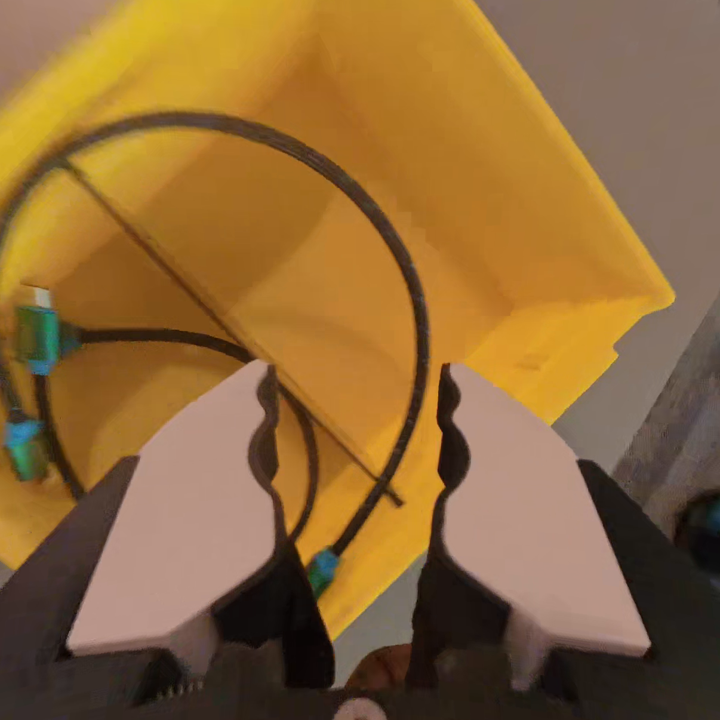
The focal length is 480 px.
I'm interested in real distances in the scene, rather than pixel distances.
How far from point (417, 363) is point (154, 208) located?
6.50 inches

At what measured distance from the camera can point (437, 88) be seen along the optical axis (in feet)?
0.72

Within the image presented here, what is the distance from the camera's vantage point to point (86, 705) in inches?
2.03

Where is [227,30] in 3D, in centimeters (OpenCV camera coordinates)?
(-5.3, -13.1, 20.6)

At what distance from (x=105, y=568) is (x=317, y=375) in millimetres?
213

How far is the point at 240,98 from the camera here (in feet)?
0.82

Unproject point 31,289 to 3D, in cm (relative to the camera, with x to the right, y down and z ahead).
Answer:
(-15.6, -3.1, 23.3)

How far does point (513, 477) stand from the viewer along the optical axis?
0.09m

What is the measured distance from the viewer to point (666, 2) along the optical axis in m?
0.31

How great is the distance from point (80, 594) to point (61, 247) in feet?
0.71

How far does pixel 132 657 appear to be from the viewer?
0.06 metres

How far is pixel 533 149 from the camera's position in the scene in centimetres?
20.4

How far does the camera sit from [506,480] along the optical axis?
0.280 feet

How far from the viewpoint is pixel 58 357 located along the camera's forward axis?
241mm

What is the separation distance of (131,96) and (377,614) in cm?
29.5

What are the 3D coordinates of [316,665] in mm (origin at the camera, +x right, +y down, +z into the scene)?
(-13, 88, 130)
